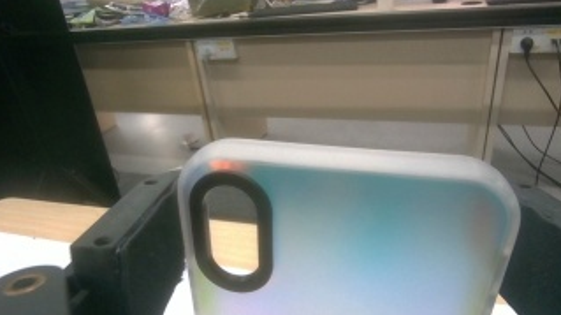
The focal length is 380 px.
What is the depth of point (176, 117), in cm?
275.2
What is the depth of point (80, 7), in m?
1.80
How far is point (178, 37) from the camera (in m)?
1.53
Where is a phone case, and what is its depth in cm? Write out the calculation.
Position in the image: (364, 301)
Edge pixels: (187, 257), (507, 257)
Apparent span = 507 - 187 = 320 px
True span: about 6.8 cm
Distance = focal length * true span / apparent span = 380 * 6.8 / 320 = 8.1 cm
